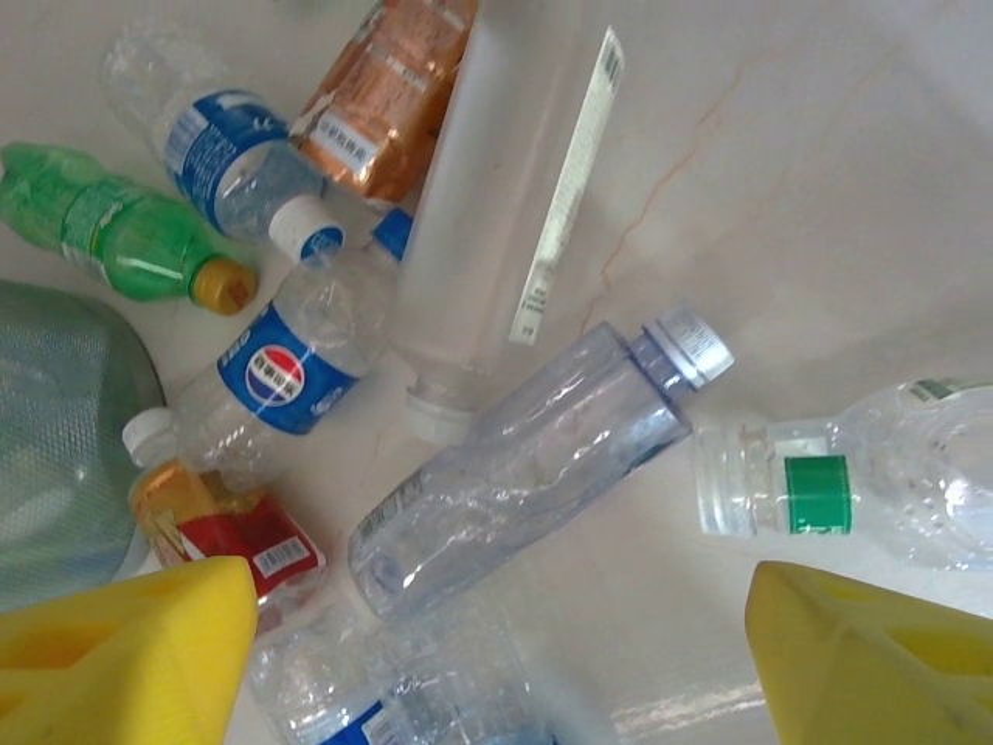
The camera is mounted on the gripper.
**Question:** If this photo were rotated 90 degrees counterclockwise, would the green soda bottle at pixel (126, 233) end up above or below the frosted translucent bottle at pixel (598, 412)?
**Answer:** below

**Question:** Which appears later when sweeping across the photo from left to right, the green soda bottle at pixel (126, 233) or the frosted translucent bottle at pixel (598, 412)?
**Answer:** the frosted translucent bottle

